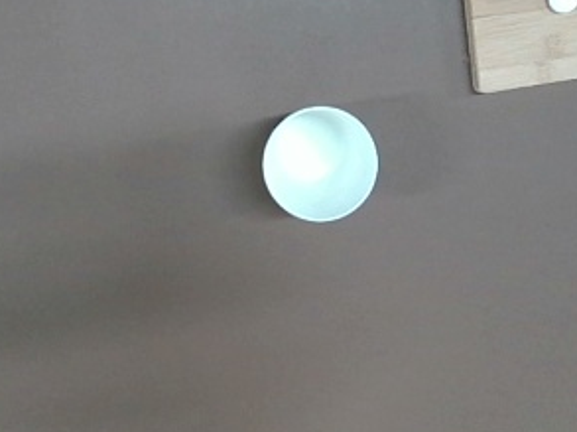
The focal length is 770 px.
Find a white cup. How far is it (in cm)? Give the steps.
Pixel: (320, 164)
Opposite edges: (320, 107), (320, 221)
Apparent size = 221 - 107 = 114 px
Physical size ≈ 7.7 cm
Depth = focal length · physical size / apparent size = 770 · 7.7 / 114 = 52.0 cm
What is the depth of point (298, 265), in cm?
60.3
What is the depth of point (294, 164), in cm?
56.8
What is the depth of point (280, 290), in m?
0.607
